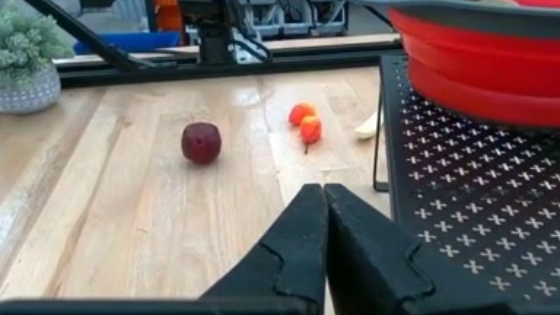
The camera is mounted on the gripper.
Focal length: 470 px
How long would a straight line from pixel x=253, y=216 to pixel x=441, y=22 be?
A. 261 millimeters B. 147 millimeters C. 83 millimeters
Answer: A
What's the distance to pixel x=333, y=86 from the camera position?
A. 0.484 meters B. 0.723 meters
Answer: B
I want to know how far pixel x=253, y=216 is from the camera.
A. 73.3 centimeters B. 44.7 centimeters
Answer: B
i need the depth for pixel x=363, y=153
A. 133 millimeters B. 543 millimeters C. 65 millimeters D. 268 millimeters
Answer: B
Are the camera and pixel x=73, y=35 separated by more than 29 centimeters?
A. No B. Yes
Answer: B
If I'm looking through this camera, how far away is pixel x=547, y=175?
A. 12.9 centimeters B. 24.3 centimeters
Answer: B
